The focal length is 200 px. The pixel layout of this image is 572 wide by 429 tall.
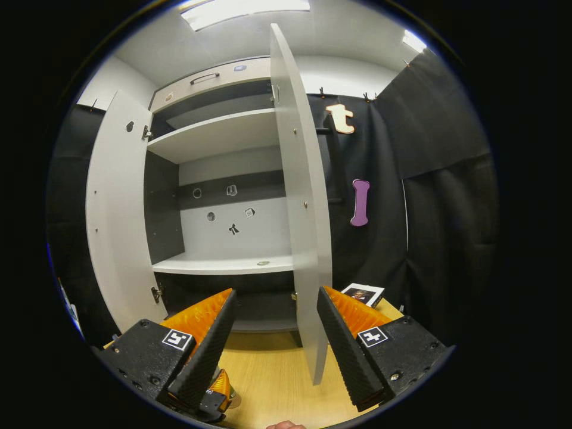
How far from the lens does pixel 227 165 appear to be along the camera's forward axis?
0.905m

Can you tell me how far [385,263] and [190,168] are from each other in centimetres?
158.2

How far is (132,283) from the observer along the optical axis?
481 mm

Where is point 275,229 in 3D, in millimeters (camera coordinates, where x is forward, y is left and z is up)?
(883, 48, -77)

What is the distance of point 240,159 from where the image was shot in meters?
0.900

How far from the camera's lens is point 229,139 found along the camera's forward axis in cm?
73.1

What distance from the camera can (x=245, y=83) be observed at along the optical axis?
579 mm

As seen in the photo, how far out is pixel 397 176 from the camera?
4.562 feet

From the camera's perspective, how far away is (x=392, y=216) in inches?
54.30

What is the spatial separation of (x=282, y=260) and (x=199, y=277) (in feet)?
1.912

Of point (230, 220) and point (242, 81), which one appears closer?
point (242, 81)

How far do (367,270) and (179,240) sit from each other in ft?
4.415

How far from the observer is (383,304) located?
695 mm

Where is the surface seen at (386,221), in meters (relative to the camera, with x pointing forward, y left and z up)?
(1.381, -0.815, -0.063)

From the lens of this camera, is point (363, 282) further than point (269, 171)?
Yes

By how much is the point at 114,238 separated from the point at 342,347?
71.2 centimetres

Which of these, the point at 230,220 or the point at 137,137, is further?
the point at 230,220
